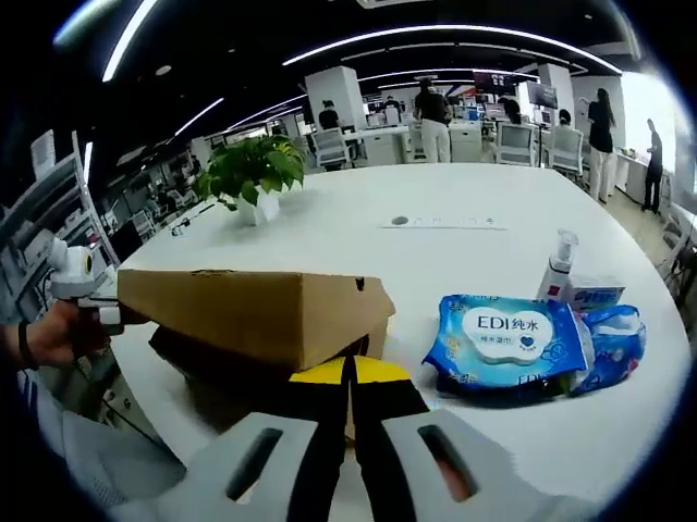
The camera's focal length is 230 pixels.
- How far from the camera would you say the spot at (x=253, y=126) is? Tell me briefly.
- The spot at (x=253, y=126) lies at roughly 5322 millimeters from the camera.
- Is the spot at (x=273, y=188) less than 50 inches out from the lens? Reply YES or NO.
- YES
